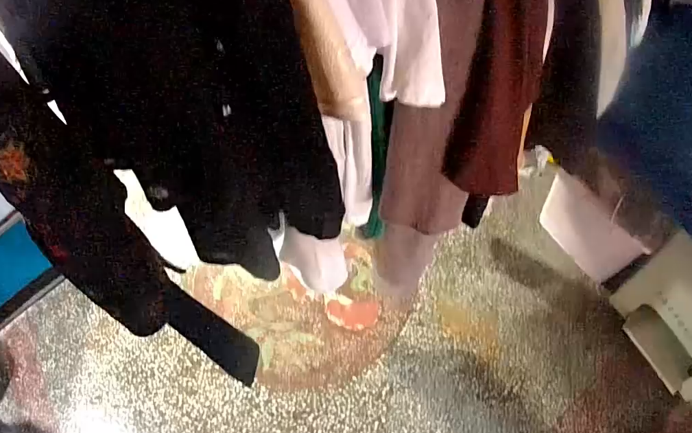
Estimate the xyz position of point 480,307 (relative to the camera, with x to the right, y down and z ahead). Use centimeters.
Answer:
(52.4, 33.7, 154.5)

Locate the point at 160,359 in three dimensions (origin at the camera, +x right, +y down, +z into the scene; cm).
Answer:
(-74.1, 57.5, 151.8)

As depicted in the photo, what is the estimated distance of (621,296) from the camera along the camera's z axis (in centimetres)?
146.6

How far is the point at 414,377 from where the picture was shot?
56.46 inches

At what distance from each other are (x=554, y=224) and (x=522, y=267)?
0.240 meters

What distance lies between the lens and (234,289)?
1.665 meters

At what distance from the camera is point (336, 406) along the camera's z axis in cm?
138.3

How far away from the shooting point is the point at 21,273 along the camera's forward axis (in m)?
1.663

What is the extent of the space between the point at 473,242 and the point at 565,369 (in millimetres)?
650

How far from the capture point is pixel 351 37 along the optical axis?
36.2cm

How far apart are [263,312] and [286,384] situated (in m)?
0.309

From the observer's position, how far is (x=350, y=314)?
1564 millimetres

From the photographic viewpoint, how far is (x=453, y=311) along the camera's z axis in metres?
1.540

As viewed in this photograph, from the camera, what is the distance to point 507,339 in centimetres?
147.5

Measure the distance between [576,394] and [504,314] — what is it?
1.438ft

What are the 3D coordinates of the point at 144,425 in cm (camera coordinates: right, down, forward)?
(-74.9, 79.8, 133.4)
